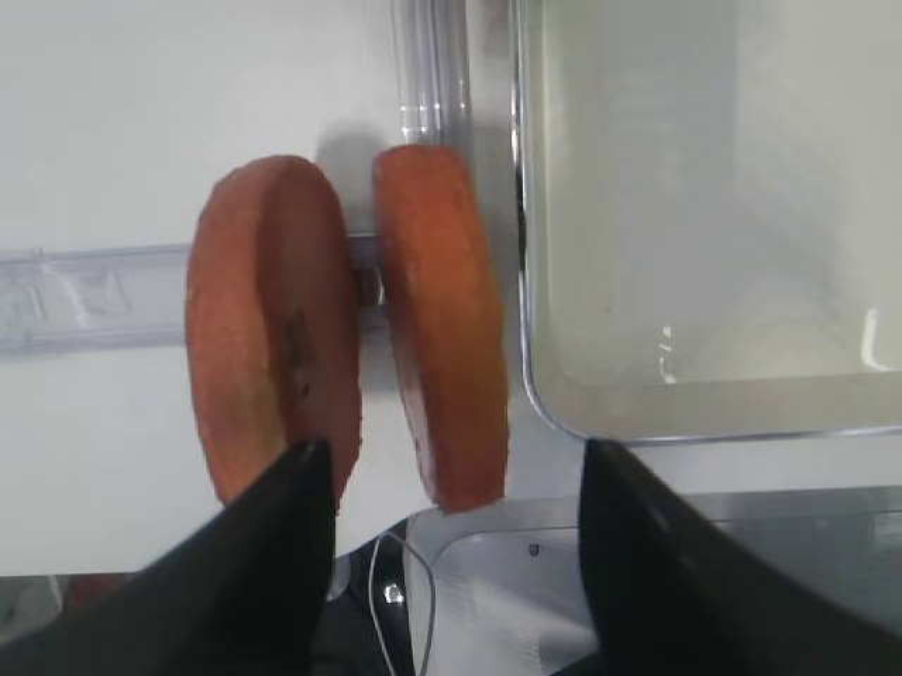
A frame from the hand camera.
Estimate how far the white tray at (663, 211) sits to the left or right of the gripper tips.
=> 68 mm to the right
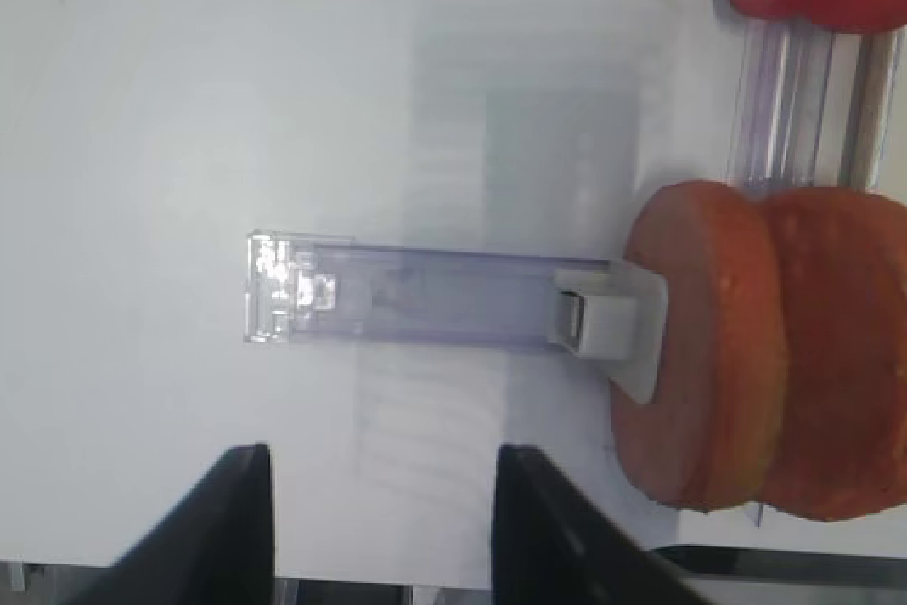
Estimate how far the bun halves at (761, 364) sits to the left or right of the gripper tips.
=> 89 mm to the right
